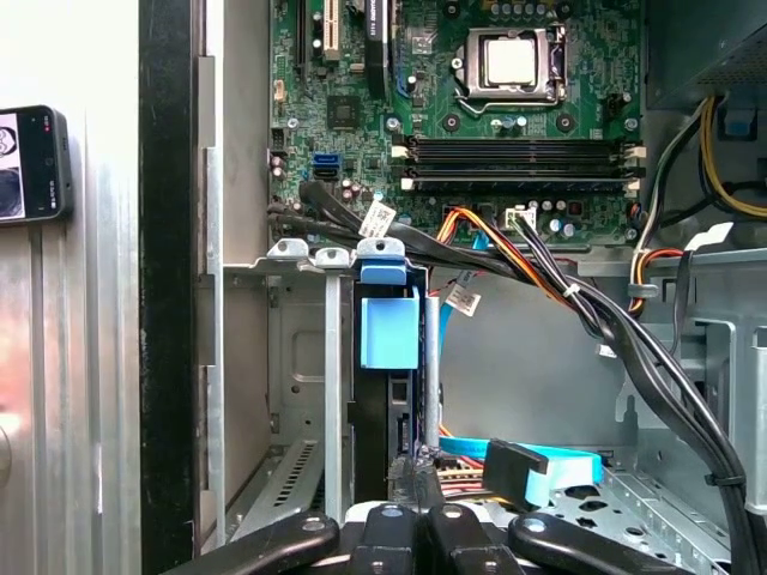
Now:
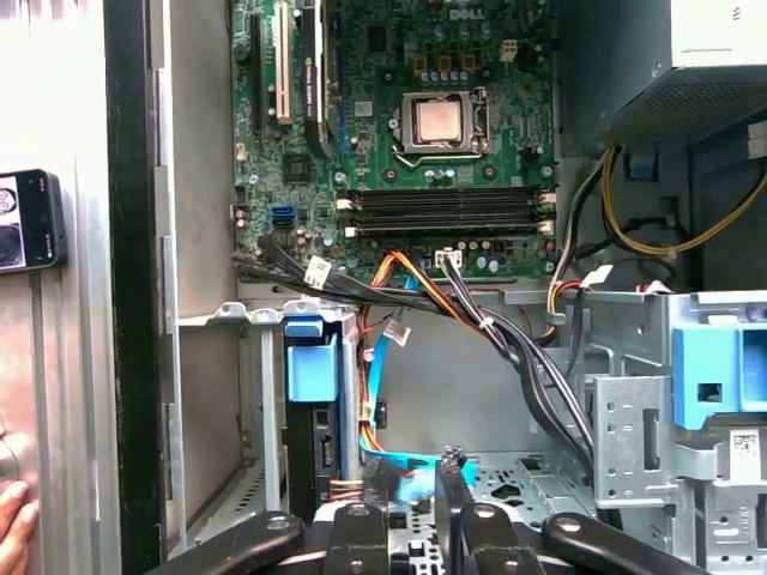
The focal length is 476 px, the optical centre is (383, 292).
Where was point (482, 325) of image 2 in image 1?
[568, 292]
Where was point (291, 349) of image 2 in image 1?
[365, 301]
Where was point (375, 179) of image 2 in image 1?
[434, 127]
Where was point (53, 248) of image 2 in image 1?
[57, 198]
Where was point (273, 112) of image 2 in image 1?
[319, 44]
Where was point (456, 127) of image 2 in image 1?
[529, 69]
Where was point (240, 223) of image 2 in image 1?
[276, 172]
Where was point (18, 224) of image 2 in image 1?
[18, 169]
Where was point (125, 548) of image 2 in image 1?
[146, 550]
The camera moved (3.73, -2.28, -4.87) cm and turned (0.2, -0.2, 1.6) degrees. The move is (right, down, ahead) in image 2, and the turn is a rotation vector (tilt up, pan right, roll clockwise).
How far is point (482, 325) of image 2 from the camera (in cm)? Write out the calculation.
In image 1: (568, 292)
Lens distortion: small
Corrected for the turn = (568, 292) rotated by (-0.2, 0.2, -1.6) degrees = (570, 288)
Disparity in x = 570 − 482 = 88 px
Pixels from centre = 570 − 383 = 187 px
Depth = (focal length × move right − pixels from centre × move ahead) ÷ disparity = (476 × 3.73 − 187 × (-4.87)) ÷ 88 = (1775.48 − (-910.69)) ÷ 88 = 2686.17 ÷ 88 = 30.5 cm
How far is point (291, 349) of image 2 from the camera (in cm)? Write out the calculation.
In image 1: (365, 301)
Lens distortion: small
Corrected for the turn = (365, 301) rotated by (-0.2, 0.2, -1.6) degrees = (367, 303)
Disparity in x = 367 − 291 = 76 px
Pixels from centre = 367 − 383 = -16 px
Depth = (focal length × move right − pixels from centre × move ahead) ÷ disparity = (476 × 3.73 − (-16) × (-4.87)) ÷ 76 = (1775.48 − 77.92) ÷ 76 = 1697.56 ÷ 76 = 22.3 cm
